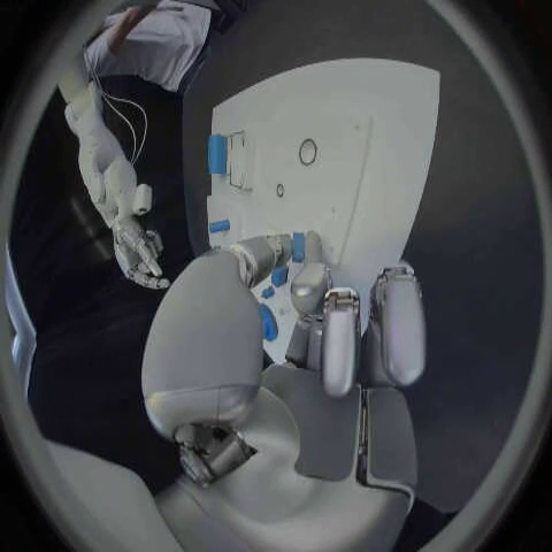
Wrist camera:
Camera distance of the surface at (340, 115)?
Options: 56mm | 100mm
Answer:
100mm
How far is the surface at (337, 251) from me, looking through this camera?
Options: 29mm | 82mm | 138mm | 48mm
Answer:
138mm
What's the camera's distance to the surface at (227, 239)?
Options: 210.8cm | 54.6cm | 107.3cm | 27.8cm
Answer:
27.8cm
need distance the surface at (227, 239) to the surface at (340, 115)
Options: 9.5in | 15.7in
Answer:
9.5in
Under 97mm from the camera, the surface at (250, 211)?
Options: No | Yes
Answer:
No
